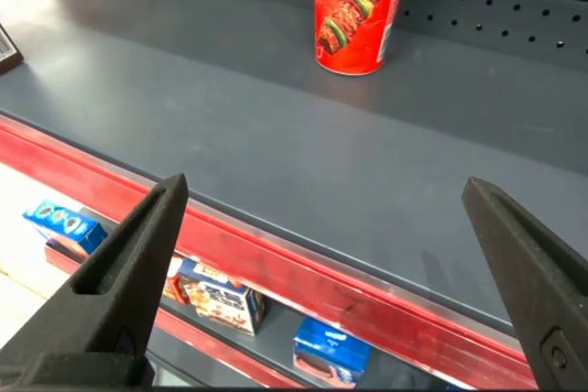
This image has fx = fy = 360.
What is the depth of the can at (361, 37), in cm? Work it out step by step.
True size ≈ 6.3 cm
Edge pixels: (315, 37), (388, 37)
Apparent size = 388 - 315 = 73 px
Distance from the camera = focal length × true size / apparent size = 360 × 6.3 / 73 = 31.1 cm
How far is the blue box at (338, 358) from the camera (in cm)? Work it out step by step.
True size ≈ 9.1 cm
Edge pixels: (295, 337), (363, 371)
Apparent size = √((363 - 295)² + (371 - 337)²) = 76 px
Distance from the camera = focal length × true size / apparent size = 360 × 9.1 / 76 = 43.1 cm
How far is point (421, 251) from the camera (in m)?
0.214
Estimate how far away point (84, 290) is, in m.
0.078
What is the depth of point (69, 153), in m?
0.254
